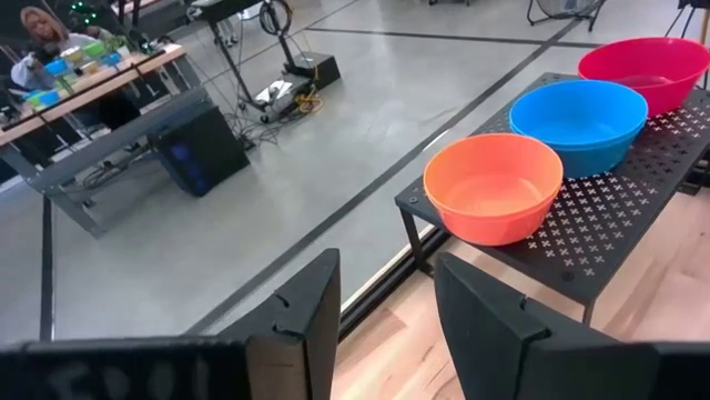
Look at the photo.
Q: How big is the gap between the gripper tips and the orange bowl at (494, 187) (millimeters)?
A: The fingertips are 288 mm from the orange bowl.
